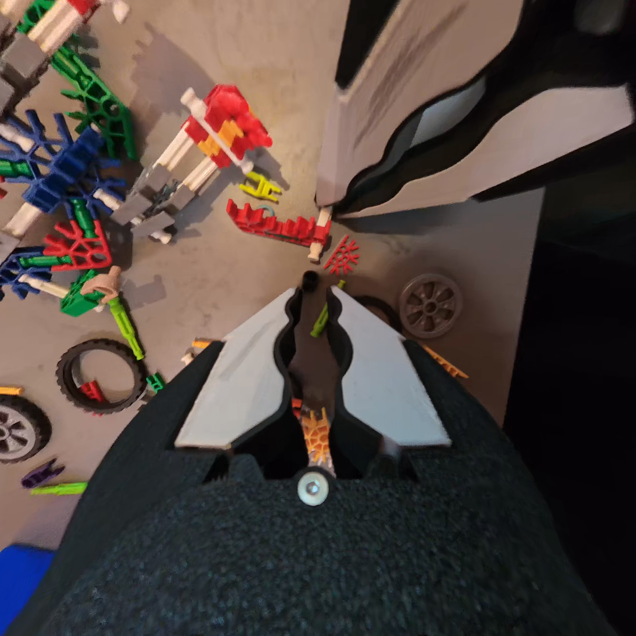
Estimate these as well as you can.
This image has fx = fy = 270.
Q: Is it the case that the spot at (574, 187) lies farther from the camera than the spot at (65, 491)? True or false?
A: true
Q: Any idea how far the spot at (448, 321) is from the spot at (343, 124)? Tell me briefly.
A: Going straight from the spot at (448, 321) to the spot at (343, 124) covers 4.9in.
Q: How far into the scene is the spot at (485, 302), counting from the camera? Tell me briefly.
A: The range from the camera to the spot at (485, 302) is 6.6in.
Q: Find how much deeper the spot at (568, 548) is than the spot at (343, 124) in this image. Tell me briefly.
A: Measured from the camera, the spot at (568, 548) sits behind the spot at (343, 124) by 2.8in.
Q: Distance from the spot at (568, 548) to the spot at (574, 187)? Tell me briefly.
A: Between the spot at (574, 187) and the spot at (568, 548), the distance is 27.1in.
Q: If you measured straight from the spot at (65, 491) to the spot at (43, 323) with a ruler, what would you get? Tell me briefly.
A: The estimated distance from the spot at (43, 323) to the spot at (65, 491) is 4.5in.
Q: What's the range from the camera to the spot at (43, 323)? Tell me briefly.
A: The spot at (43, 323) appears at a camera distance of 5.9in.
Q: What's the camera depth reading for the spot at (448, 321)? Tell me briefly.
A: Looking through the camera, the spot at (448, 321) is about 6.4in away.
